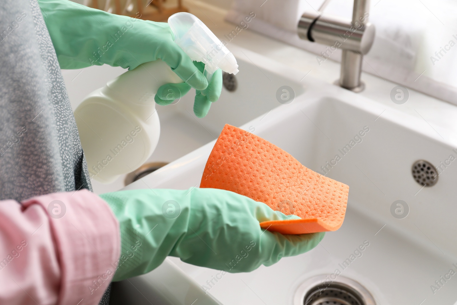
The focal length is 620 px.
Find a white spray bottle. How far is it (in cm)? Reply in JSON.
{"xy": [133, 103], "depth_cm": 73.4}
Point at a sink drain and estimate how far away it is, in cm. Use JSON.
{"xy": [143, 171], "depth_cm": 119.7}
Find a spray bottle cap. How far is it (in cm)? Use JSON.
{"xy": [201, 44], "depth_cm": 72.0}
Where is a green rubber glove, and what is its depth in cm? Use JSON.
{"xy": [198, 230], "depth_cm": 63.9}
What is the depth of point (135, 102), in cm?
73.4
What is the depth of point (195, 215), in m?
0.64
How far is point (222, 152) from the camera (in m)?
0.76
